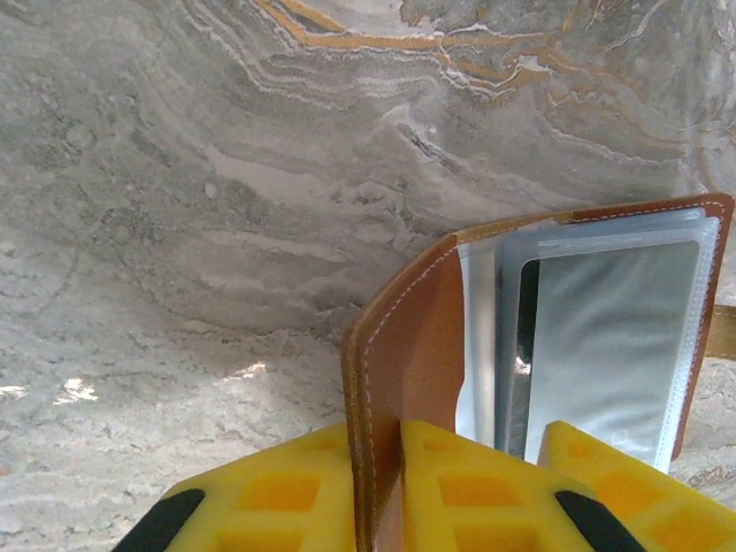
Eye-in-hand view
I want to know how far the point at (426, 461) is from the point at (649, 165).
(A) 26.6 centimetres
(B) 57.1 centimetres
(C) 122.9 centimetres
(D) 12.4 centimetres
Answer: D
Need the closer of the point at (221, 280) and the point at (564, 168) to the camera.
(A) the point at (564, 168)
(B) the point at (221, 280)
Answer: B
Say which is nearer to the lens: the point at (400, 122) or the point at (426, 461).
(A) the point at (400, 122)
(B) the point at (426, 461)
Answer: B
